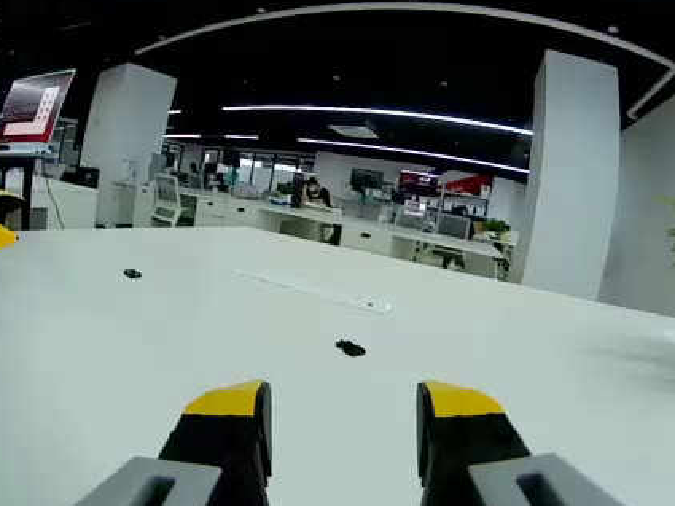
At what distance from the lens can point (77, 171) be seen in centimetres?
346.5

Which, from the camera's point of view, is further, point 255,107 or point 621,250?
point 255,107

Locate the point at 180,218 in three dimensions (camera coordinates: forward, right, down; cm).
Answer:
(326.1, -165.6, -34.9)

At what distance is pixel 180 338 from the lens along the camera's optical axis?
0.956 ft

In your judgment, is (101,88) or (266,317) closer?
(266,317)

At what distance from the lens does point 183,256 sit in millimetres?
602

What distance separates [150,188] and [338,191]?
7.916ft

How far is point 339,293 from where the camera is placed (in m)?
0.556

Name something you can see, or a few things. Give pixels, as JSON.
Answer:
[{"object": "monitor", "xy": [35, 105]}]

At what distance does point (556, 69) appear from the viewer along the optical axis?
1.966 m

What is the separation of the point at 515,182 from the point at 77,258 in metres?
4.622

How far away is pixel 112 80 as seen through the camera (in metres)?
3.661

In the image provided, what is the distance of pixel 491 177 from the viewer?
4.089m

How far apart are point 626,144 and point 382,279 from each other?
3394 mm

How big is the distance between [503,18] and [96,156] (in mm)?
5189

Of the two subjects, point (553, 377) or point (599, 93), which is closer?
point (553, 377)

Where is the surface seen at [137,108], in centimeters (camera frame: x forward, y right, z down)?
(389.2, -290.0, -203.9)

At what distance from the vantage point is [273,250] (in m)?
0.852
